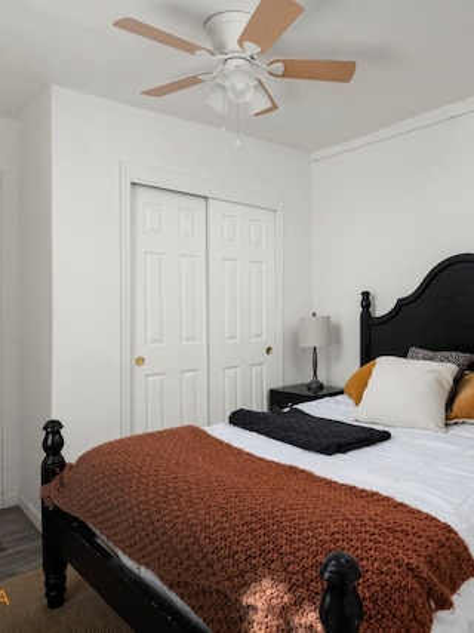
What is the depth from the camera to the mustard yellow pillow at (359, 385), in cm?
302.0
